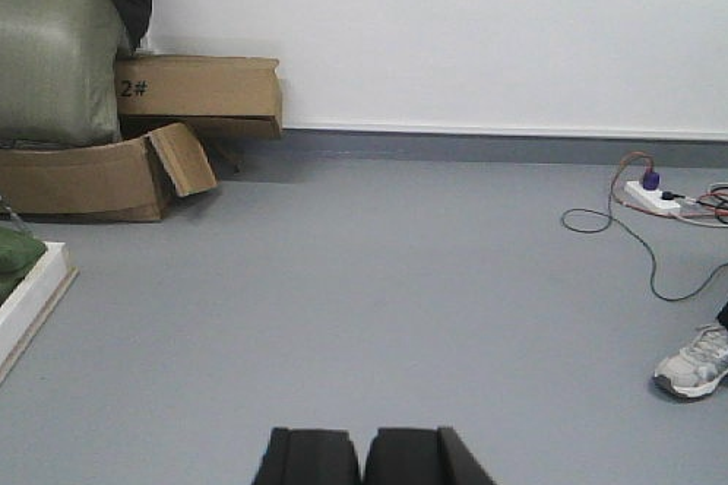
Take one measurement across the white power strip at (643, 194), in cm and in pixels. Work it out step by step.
Actual span: about 20.7 cm
Edge pixels: (624, 185), (679, 212)
Span in the image = sqrt((679 - 624)^2 + (212 - 185)^2) = 61 px
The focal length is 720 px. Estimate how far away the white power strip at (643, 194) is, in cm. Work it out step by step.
Distance = focal length * actual span / span in the image = 720 * 20.7 / 61 = 244.3 cm
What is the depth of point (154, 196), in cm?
216.7
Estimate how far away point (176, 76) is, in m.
2.267
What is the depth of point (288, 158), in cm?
264.9
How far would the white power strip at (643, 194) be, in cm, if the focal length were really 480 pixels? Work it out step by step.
Distance = focal length * actual span / span in the image = 480 * 20.7 / 61 = 162.9 cm
